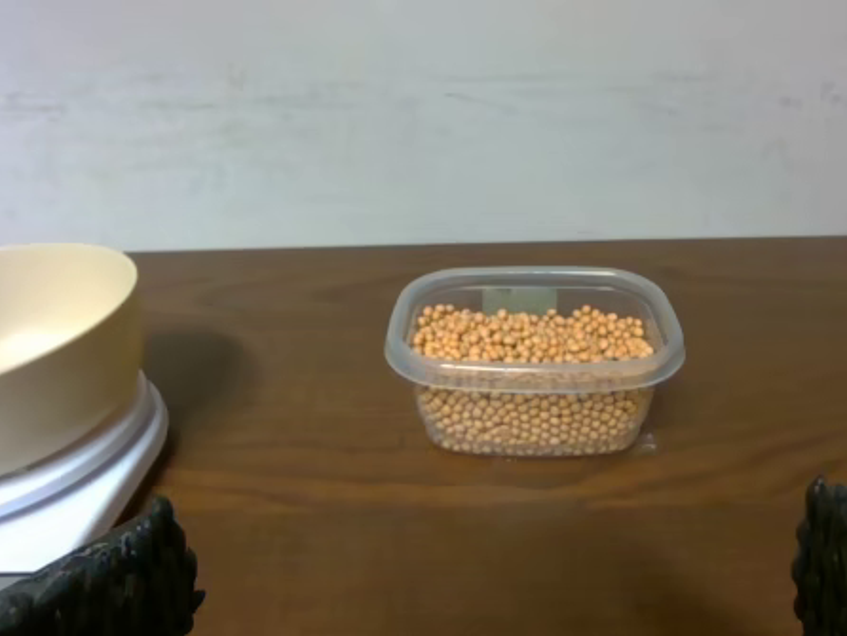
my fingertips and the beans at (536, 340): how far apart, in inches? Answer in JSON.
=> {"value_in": 10.9}
